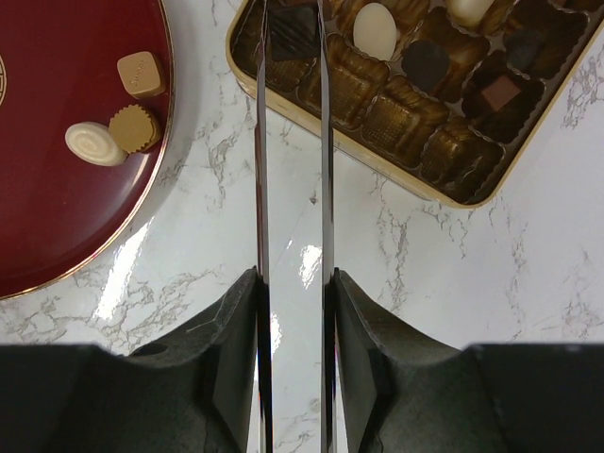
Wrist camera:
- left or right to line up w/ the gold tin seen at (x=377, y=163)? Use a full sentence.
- To bring the tool in line with the gold tin seen at (x=377, y=163), nudge it right.
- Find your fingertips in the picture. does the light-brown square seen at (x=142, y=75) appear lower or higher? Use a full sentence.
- In the picture, the light-brown square seen at (x=142, y=75) appears higher than the fingertips.
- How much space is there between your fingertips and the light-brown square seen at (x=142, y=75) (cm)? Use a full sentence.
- Distance from the claw tips to the light-brown square seen at (x=142, y=75) is estimated at 17.9 centimetres.
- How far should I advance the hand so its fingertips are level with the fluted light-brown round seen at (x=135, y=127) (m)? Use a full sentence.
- Along the gripper's pointing direction, the fluted light-brown round seen at (x=135, y=127) lies ahead of the fingertips by 0.120 metres.
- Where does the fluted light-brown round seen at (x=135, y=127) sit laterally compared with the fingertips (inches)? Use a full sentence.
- The arm's lateral step to align the jaws with the fluted light-brown round seen at (x=135, y=127) is 4.0 inches left.
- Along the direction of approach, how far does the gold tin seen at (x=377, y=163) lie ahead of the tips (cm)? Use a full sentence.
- In the pointing direction, the distance still to close between the jaws and the gold tin seen at (x=377, y=163) is 9.2 centimetres.
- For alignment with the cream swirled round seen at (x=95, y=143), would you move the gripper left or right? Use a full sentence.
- Horizontally, the cream swirled round seen at (x=95, y=143) is offset from the gripper to the left.
